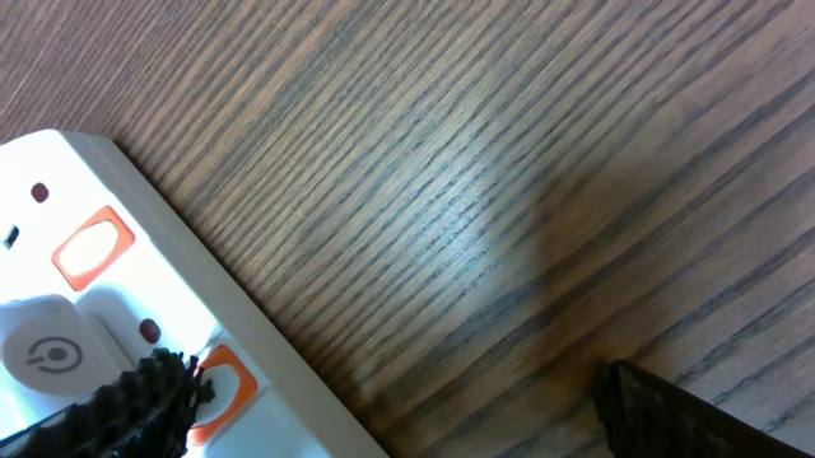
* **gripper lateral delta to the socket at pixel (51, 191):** left: 10.4 centimetres
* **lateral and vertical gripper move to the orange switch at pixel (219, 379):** left: 4.8 centimetres and down: 1.0 centimetres
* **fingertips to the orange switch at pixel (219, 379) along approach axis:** 0.9 centimetres
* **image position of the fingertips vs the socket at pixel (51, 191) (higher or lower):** lower
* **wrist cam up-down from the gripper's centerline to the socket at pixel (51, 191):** up: 3.0 centimetres
